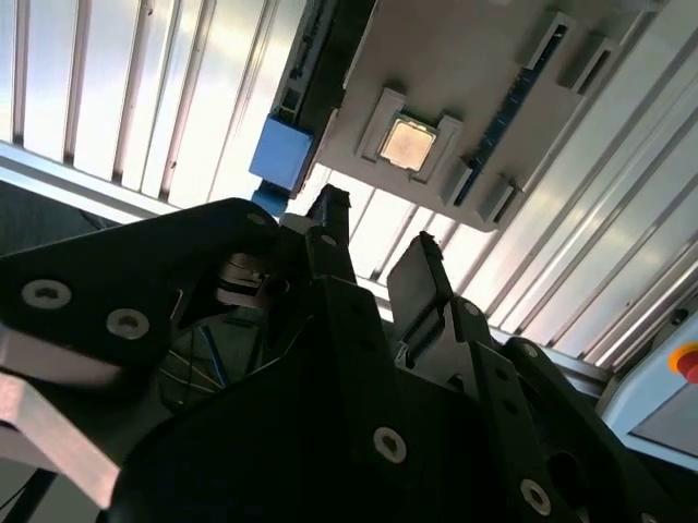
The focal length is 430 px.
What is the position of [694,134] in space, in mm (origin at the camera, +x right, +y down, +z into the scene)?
(270, -96, 333)

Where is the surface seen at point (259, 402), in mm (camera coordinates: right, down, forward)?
(-15, 24, 72)

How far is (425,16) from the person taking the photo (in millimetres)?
290

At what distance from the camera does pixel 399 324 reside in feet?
0.460

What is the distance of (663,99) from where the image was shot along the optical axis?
12.62 inches

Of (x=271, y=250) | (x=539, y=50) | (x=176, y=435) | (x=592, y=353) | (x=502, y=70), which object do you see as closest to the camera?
(x=176, y=435)

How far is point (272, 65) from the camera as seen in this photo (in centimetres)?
31.5

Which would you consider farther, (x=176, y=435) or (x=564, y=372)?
(x=564, y=372)

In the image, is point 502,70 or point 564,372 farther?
point 564,372

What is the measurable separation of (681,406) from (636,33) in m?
0.360

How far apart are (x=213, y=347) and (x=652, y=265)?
3.798ft

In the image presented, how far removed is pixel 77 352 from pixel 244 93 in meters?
0.301

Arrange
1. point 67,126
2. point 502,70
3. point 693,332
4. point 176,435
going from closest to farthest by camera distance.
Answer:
point 176,435, point 502,70, point 67,126, point 693,332

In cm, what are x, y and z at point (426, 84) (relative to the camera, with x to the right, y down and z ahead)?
(5.7, -12.5, 31.0)

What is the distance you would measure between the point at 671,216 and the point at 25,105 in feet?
1.768

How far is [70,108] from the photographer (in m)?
0.335

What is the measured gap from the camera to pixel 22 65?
0.320 meters

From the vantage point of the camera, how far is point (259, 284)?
0.365 feet

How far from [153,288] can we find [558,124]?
1.088 ft

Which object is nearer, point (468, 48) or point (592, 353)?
point (468, 48)

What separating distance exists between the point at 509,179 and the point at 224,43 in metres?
0.240

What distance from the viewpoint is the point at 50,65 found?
31.8cm

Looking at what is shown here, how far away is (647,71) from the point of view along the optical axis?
0.311 metres
